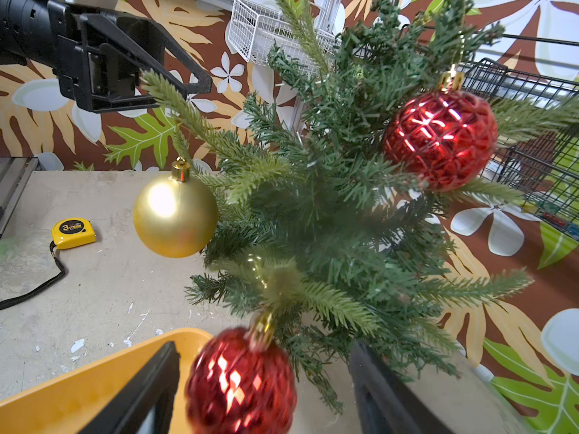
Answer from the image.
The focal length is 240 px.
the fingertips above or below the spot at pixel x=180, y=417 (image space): above
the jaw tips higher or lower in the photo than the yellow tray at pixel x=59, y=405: higher
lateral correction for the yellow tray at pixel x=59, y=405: left: 20.7 centimetres
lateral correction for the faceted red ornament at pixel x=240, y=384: left: 1.0 centimetres
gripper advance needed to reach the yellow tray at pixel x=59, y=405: 7.5 centimetres
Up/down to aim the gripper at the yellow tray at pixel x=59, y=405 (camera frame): down
